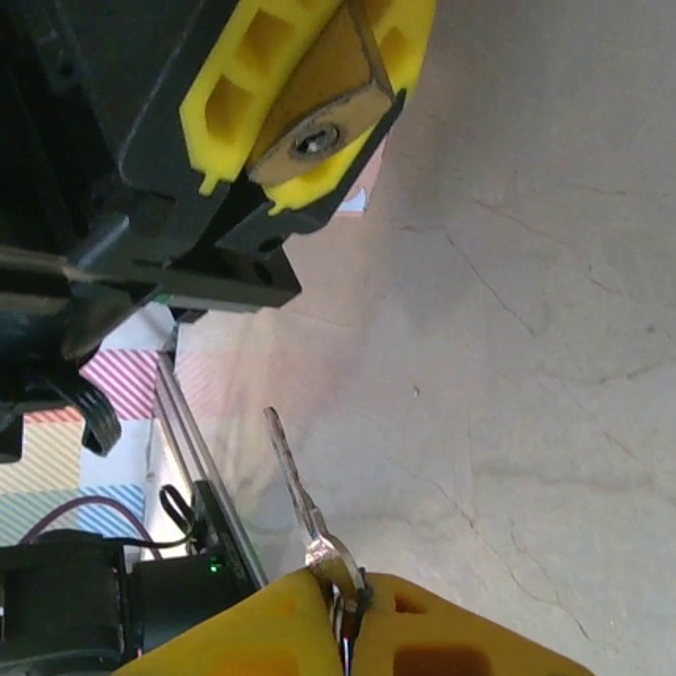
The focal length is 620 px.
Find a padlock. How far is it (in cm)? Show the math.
Position in the image: (320, 111)
Edge pixels: (274, 188), (376, 39)
Apparent size = √((376 − 274)² + (188 − 39)²) = 181 px
Real size ≈ 3.2 cm
Distance from the camera = focal length × real size / apparent size = 620 × 3.2 / 181 = 11.0 cm
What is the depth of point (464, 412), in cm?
21.0
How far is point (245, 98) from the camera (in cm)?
10.4
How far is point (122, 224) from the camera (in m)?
0.104
